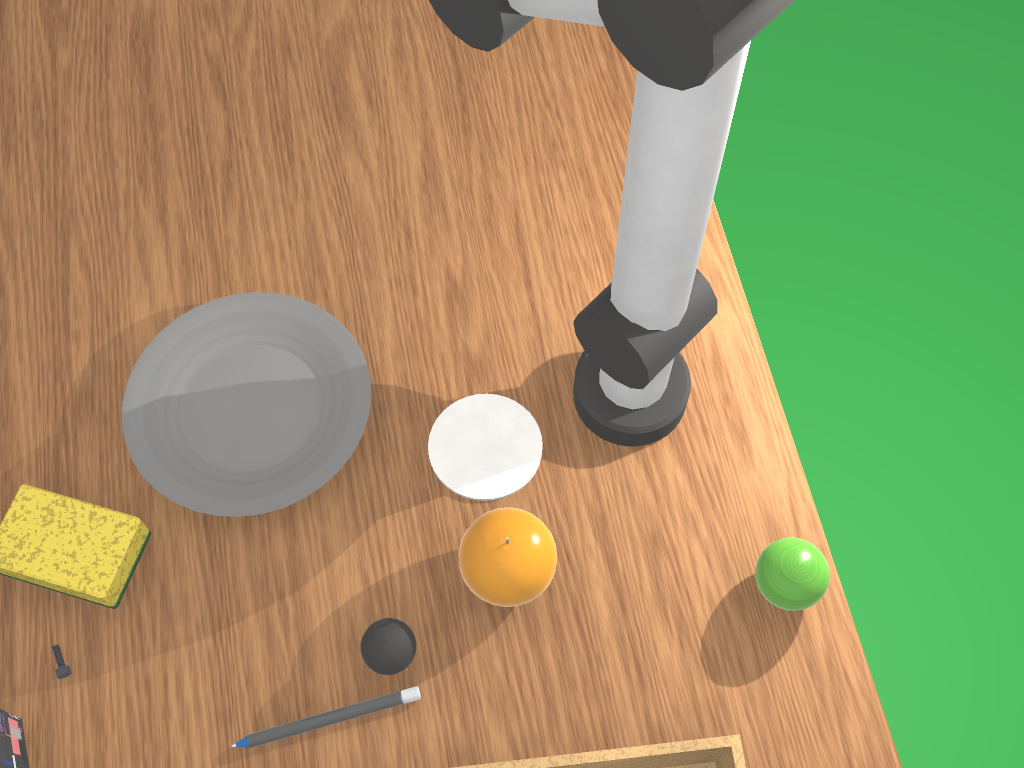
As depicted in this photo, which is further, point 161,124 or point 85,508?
point 161,124

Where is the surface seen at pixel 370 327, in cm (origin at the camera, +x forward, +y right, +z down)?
(103.4, -12.7, -5.1)

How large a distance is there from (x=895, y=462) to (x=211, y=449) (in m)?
1.17

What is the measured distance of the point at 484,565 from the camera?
869 millimetres

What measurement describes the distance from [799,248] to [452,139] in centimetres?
99.5

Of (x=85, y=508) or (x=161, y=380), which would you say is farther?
(x=161, y=380)

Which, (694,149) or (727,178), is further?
(727,178)

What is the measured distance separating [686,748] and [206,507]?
0.42 meters

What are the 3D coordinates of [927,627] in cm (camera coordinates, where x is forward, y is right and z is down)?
(167.0, 60.2, 35.3)

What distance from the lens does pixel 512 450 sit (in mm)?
976

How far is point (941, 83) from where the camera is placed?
211.6 cm

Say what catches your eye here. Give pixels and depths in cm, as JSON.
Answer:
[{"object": "coaster", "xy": [485, 447], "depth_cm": 97.8}, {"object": "ball", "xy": [792, 574], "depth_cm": 87.5}]

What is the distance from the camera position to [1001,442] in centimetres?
179.8

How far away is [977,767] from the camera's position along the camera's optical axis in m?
1.58

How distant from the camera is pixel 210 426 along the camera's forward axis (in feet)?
3.24

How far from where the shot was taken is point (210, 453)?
976 millimetres

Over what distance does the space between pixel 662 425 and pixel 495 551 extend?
187 mm

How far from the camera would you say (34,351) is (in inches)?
40.34
